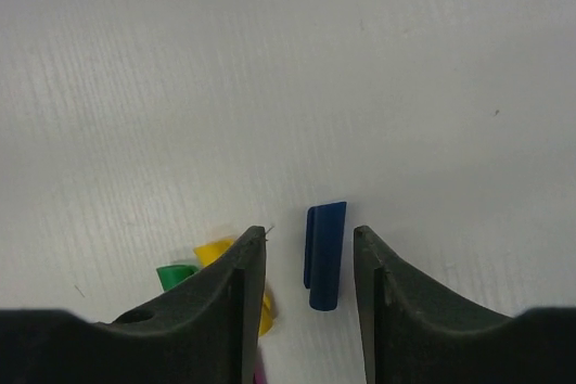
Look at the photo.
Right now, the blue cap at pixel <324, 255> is 1.5 centimetres from the gripper tips.
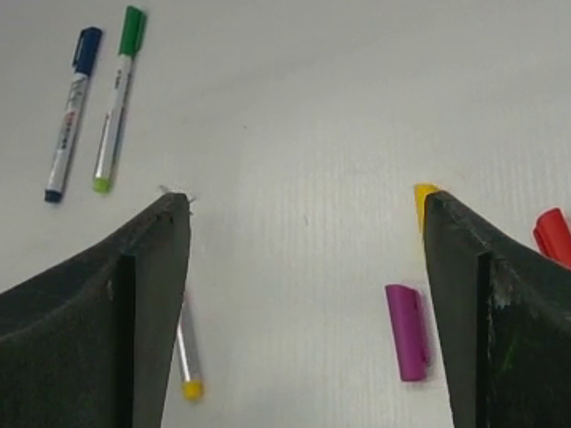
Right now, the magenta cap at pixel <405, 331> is 14.6 centimetres from the gripper tips.
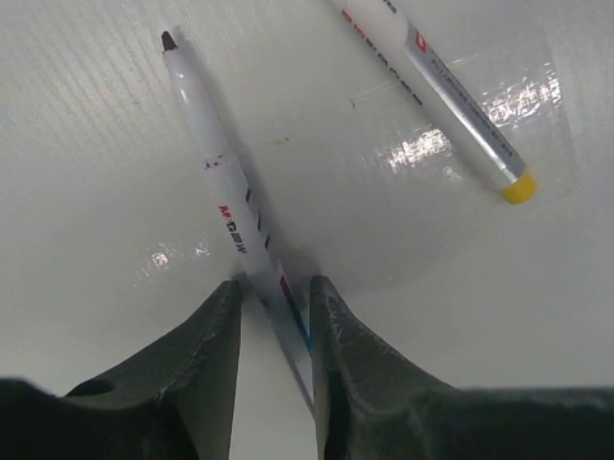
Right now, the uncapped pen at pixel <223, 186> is 3.7 centimetres from the gripper tips.
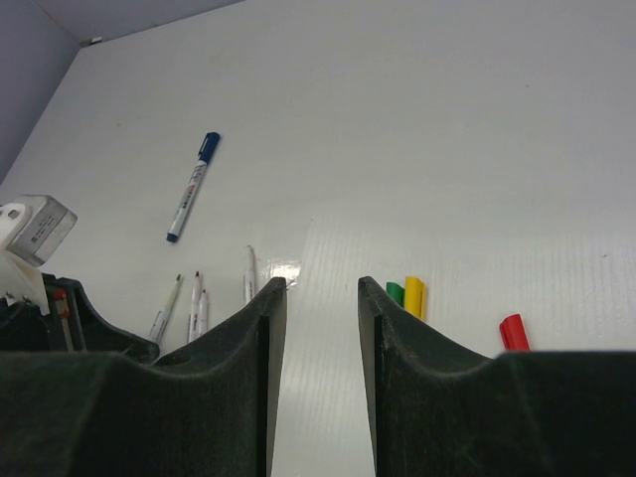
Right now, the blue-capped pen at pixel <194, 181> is 33.2 centimetres from the gripper tips.
